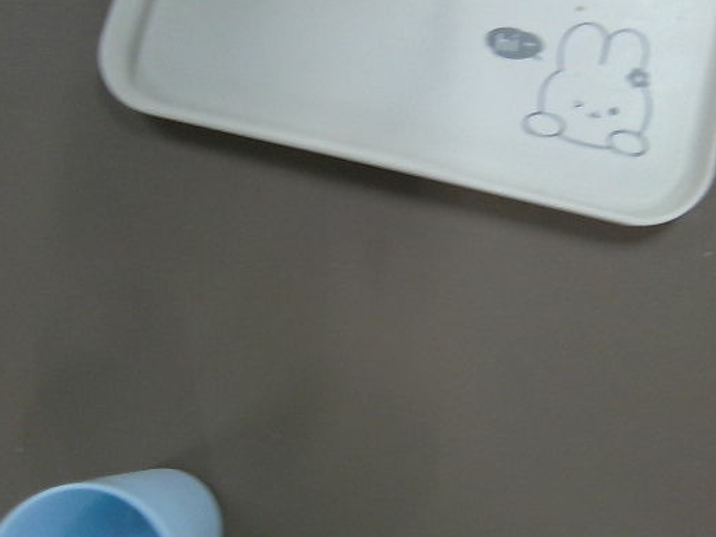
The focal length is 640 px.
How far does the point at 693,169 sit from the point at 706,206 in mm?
19

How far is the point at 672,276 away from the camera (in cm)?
30.4

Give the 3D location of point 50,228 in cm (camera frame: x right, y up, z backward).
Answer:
(-15.7, 2.1, -32.9)

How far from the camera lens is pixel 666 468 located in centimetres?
29.5

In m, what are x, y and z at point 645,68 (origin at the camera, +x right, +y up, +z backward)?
(0.142, 0.099, -0.314)

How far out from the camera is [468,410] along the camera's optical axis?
30.4 cm

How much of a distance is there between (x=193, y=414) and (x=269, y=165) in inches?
5.04

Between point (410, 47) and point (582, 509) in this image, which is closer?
point (582, 509)

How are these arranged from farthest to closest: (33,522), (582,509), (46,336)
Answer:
(46,336) > (582,509) > (33,522)

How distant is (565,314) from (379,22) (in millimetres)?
173

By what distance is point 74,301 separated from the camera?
12.74 inches

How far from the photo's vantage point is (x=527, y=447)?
0.986 feet

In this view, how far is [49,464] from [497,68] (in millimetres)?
295

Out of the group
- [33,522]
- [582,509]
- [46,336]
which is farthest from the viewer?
[46,336]

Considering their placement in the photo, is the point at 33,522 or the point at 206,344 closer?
the point at 33,522

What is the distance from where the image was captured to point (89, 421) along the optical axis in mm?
316

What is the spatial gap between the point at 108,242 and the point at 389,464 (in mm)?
177

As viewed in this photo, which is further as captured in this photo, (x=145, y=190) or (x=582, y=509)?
(x=145, y=190)

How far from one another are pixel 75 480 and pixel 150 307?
0.297 ft

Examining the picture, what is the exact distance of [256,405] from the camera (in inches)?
12.26

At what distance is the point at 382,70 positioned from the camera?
324 millimetres

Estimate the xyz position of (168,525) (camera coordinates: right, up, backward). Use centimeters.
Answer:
(-6.9, -9.3, -23.4)

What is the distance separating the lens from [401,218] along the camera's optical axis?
0.316 metres
